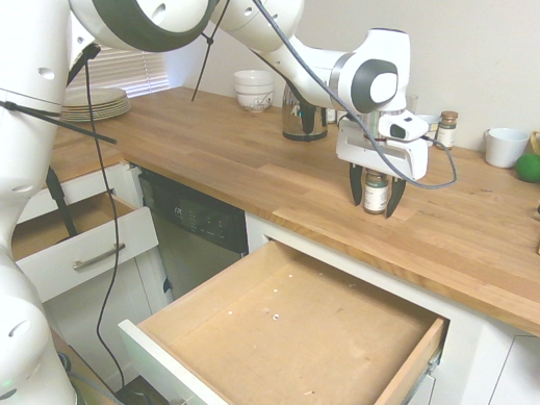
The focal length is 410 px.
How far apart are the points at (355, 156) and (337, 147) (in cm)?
4.9
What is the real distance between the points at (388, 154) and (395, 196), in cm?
8.5
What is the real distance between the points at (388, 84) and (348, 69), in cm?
7.4
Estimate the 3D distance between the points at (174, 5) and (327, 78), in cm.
36.8
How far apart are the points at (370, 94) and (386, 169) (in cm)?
18.2
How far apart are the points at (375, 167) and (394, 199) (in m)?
0.075
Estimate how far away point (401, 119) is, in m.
0.729
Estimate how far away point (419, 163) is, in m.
0.733
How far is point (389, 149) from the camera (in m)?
0.765
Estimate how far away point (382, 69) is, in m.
0.632
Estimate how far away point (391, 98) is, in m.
0.673
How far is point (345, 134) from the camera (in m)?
0.825
